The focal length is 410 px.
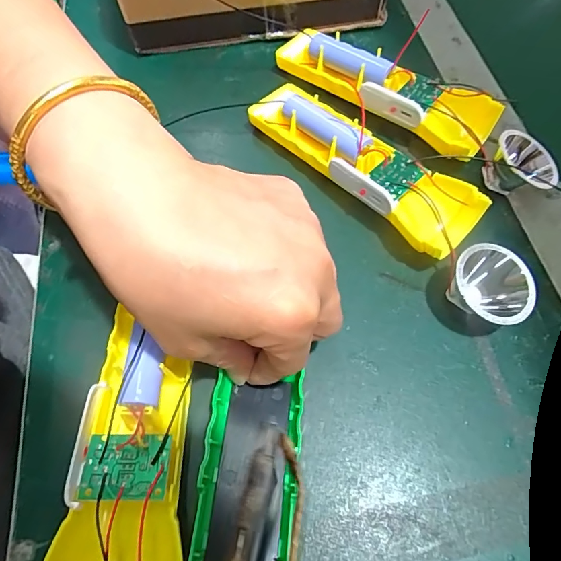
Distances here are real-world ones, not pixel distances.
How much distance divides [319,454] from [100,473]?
10.0 centimetres

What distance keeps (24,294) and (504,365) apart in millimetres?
338

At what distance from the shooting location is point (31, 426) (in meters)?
0.21

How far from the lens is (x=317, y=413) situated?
0.698 ft

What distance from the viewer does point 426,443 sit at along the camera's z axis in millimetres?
205

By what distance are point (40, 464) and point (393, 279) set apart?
211 mm

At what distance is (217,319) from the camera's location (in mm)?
140

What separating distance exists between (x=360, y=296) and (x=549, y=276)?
11.4 centimetres

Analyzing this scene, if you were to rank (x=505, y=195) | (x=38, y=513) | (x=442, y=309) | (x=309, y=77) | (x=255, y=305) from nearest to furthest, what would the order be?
(x=255, y=305) < (x=38, y=513) < (x=442, y=309) < (x=505, y=195) < (x=309, y=77)

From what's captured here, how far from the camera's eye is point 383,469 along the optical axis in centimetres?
20.0

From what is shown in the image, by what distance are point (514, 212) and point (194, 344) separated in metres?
0.23

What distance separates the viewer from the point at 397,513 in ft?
0.63

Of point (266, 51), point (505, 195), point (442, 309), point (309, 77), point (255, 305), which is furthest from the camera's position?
point (266, 51)

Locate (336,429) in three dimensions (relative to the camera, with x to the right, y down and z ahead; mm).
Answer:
(29, 76, 209)

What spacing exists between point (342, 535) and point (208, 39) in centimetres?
35.2

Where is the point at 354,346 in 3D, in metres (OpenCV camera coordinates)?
(0.041, 0.036, 0.227)

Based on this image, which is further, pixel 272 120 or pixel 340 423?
pixel 272 120

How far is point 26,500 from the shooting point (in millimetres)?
192

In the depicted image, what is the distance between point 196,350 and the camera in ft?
0.52

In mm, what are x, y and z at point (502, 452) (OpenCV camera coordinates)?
(110, 85, 203)

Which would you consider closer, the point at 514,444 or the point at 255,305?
the point at 255,305

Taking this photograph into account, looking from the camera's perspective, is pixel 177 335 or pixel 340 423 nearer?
pixel 177 335

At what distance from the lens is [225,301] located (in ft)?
0.45
